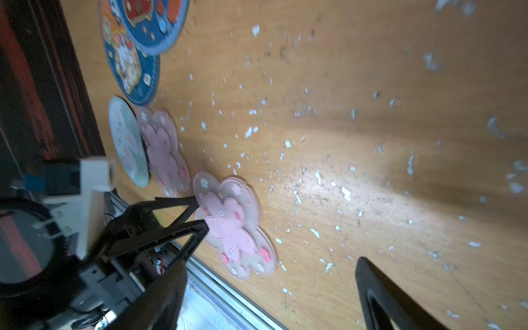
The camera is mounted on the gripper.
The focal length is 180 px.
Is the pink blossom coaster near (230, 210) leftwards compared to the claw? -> yes
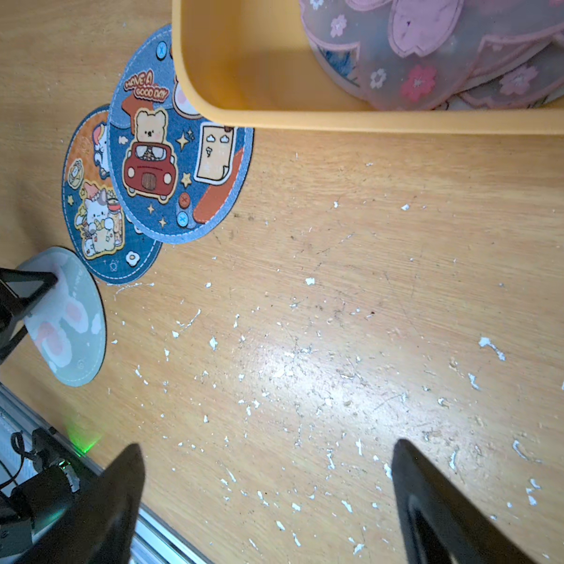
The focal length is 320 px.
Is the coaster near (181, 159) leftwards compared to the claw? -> yes
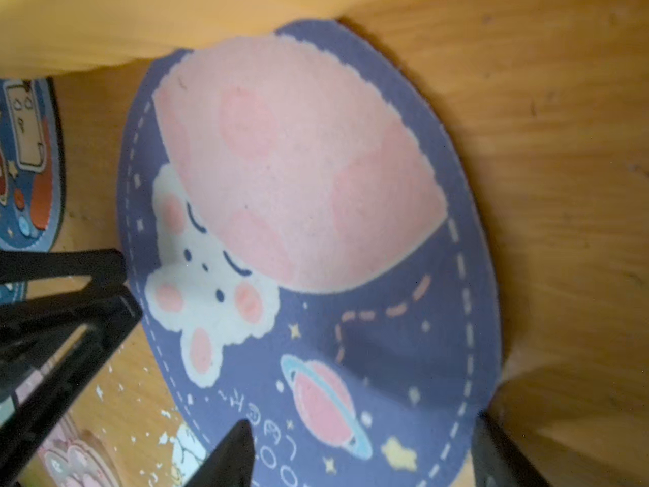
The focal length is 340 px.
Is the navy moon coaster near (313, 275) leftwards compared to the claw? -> yes
